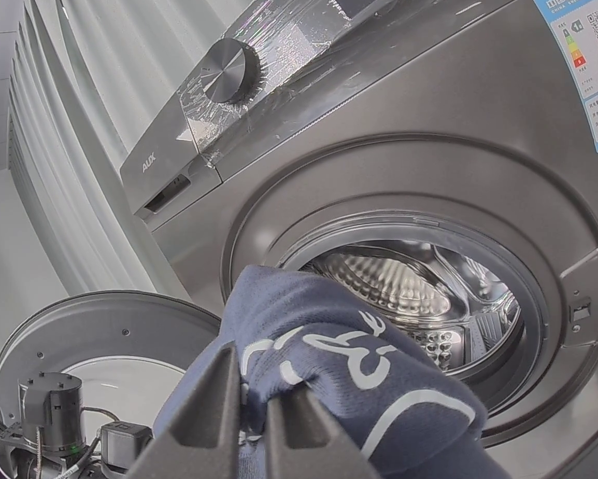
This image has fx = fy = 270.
Please determine how far apart the surface at (296,199) and the surface at (429,342) are. In m, please. Reply in plain English.
Around 0.515 meters, point to point.

Please report the distance between the lens and the surface at (296,199). In m, please. Reply in plain English.
Roughly 0.268 meters.

depth from camera for the surface at (379,205)
In m, please. Reply in plain English.
It's about 0.238 meters away.

I'd like the distance from the camera to the surface at (237,59). In m, please. Reply in plain English.
The depth is 0.192 meters.

Guess how far the surface at (429,342) is from the lens. In m, please. Reply in plain English.
Its depth is about 0.584 meters.

What's the depth of the surface at (214,114) in this frame? In m, please. Reply in plain English.
The camera is 0.239 meters from the surface at (214,114).

Please determine whether the surface at (236,208) is closer to the camera than the surface at (450,73). (Y/N)
N.

I need the actual distance from the surface at (237,59) to the surface at (450,73), not the on-screen one. In m, please. Reply in plain English.
Close to 0.166 meters.

